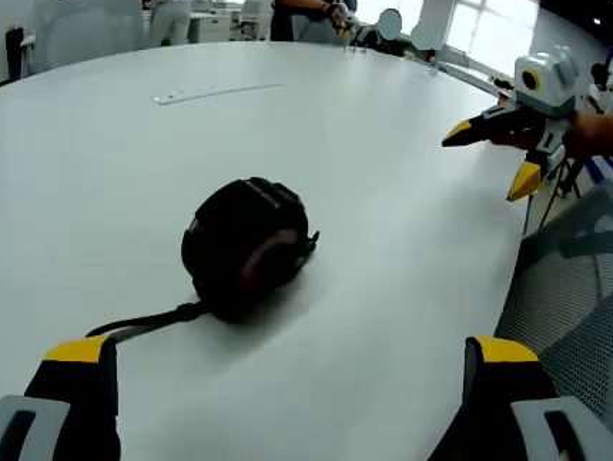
Give me the depth of pixel (129, 86). I need it in inches.
20.6 in
Can you measure pixel (79, 82) to pixel (200, 317) in inches?
28.7 in
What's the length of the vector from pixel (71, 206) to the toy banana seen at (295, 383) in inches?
No toy banana in view
